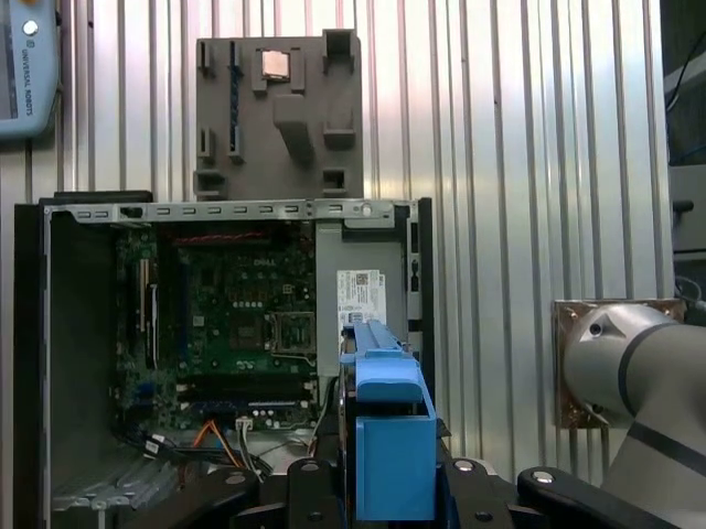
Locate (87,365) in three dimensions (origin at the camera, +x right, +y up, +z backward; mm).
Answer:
(-276, -101, -456)

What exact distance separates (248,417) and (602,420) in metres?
0.43

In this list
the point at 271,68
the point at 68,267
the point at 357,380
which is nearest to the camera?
the point at 357,380

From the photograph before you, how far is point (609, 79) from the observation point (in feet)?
1.84

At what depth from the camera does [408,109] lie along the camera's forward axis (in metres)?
0.56

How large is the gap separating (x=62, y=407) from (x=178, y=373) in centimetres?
13.9

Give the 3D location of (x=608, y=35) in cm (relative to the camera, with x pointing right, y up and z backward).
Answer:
(33.6, 30.5, -56.4)

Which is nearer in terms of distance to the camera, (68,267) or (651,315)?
(68,267)

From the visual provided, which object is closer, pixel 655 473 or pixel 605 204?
pixel 655 473

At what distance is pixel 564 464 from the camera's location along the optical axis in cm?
54.7

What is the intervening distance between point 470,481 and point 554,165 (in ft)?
1.77

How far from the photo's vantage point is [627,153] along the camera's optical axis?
0.56m

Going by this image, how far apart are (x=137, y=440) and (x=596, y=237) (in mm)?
593

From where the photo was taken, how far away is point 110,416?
0.51m

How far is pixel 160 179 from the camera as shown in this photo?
21.70 inches

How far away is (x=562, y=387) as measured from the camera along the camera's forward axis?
540mm

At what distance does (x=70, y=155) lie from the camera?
1.808 ft

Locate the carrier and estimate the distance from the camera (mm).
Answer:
[392, 440], 115 mm
